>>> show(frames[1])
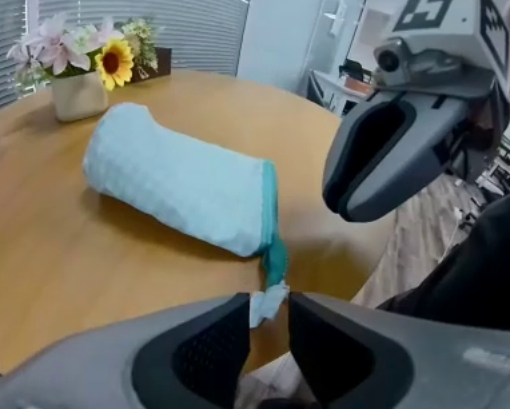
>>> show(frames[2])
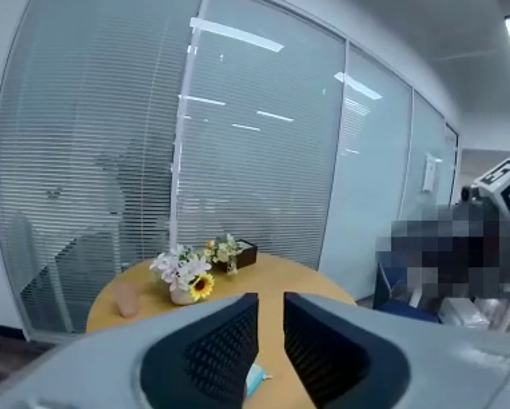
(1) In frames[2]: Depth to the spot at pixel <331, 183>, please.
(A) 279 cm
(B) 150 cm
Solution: B
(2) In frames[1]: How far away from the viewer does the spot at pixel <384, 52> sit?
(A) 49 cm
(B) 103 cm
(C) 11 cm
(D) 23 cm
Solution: C
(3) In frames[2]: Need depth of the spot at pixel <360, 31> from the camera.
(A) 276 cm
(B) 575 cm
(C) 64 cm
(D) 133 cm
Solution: D
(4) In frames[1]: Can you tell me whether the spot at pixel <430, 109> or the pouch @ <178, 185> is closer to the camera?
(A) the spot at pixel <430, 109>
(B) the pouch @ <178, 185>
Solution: A
